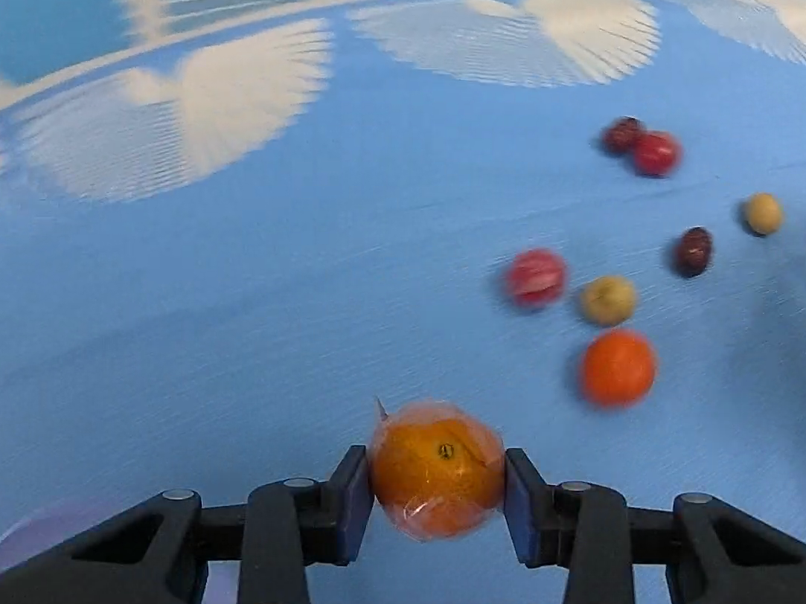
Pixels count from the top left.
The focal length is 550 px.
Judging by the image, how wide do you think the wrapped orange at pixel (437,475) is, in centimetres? Approx. 3.1 centimetres.
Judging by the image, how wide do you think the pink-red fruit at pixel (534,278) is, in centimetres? Approx. 3.2 centimetres.
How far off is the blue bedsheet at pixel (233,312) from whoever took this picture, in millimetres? Approx. 292 millimetres.
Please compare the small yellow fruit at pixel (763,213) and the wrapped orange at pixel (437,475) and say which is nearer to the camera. The wrapped orange.
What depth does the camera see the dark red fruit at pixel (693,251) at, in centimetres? Approx. 28.8 centimetres.
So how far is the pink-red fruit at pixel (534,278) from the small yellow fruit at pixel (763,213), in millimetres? Approx. 169 millimetres.
